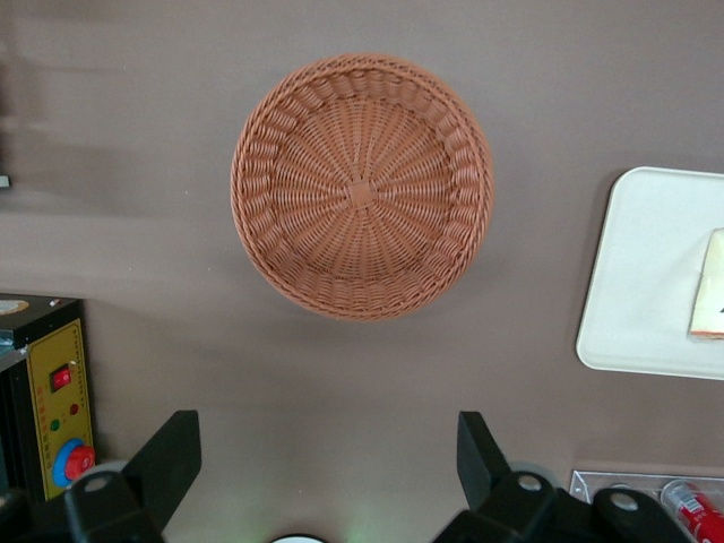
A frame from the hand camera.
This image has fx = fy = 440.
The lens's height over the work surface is 21.7 inches.
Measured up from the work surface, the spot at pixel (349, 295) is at 1.2 inches.
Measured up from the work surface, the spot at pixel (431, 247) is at 0.7 inches.
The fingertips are 16.0 inches off the work surface.
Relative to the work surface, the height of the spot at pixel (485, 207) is 2.3 inches.
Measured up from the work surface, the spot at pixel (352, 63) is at 2.4 inches.
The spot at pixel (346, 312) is 2.1 inches above the work surface.
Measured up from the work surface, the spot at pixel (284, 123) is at 1.1 inches.
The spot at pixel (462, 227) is 1.6 inches above the work surface.
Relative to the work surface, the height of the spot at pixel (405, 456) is 0.0 inches.
